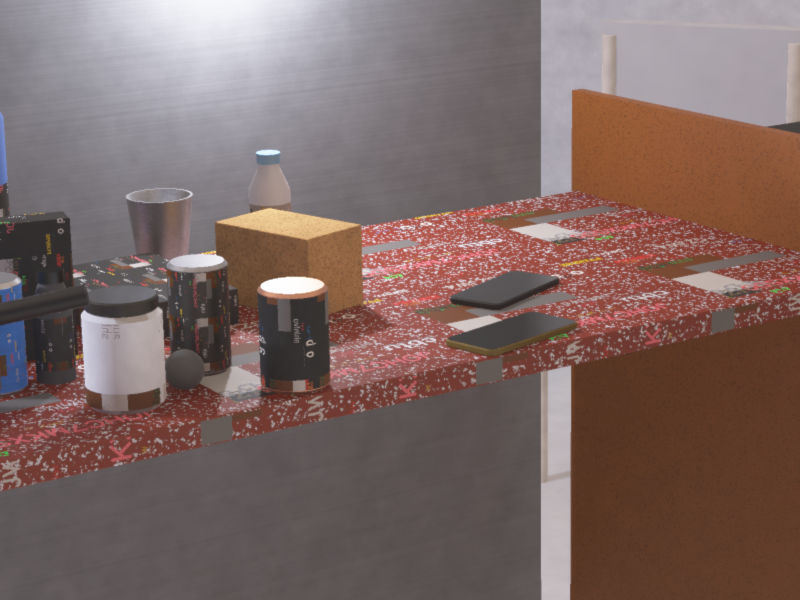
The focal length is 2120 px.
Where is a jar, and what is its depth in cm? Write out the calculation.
Position in the image: (123, 350)
Edges: (120, 286), (126, 414)
Size in the image = √((126 − 120)² + (414 − 286)²) = 128 px
Physical size ≈ 13.2 cm
Depth = focal length × physical size / size in the image = 2120 × 13.2 / 128 = 218.6 cm
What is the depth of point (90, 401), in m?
2.17
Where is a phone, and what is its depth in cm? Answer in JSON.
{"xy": [511, 333], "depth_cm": 240.0}
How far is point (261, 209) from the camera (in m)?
2.67
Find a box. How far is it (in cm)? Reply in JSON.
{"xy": [292, 254], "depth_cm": 249.2}
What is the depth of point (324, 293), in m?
2.21
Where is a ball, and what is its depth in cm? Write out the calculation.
Position in the image: (184, 369)
Edges: (185, 349), (185, 389)
Size in the image = 389 − 349 = 40 px
Physical size ≈ 4.2 cm
Depth = focal length × physical size / size in the image = 2120 × 4.2 / 40 = 222.6 cm
